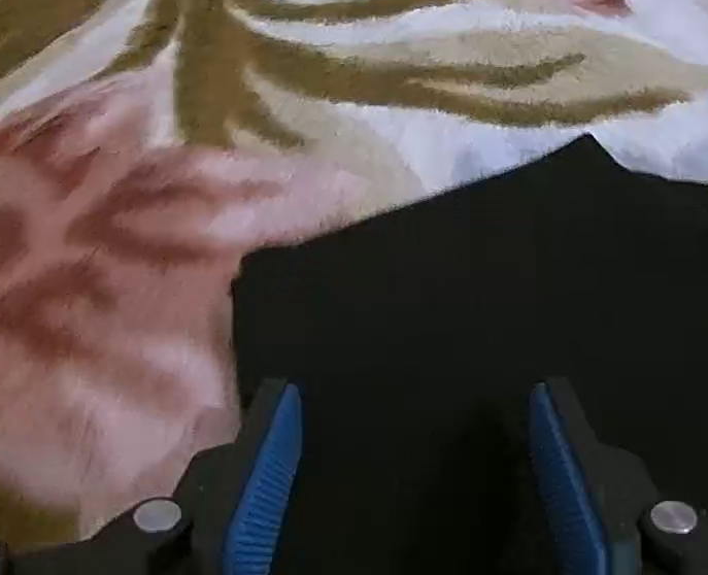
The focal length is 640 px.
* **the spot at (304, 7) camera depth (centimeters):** 27.1
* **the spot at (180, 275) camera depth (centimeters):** 17.6
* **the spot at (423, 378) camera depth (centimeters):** 14.5
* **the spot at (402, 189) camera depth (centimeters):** 20.1
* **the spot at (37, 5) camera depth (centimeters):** 26.4
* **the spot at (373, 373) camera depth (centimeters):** 14.6
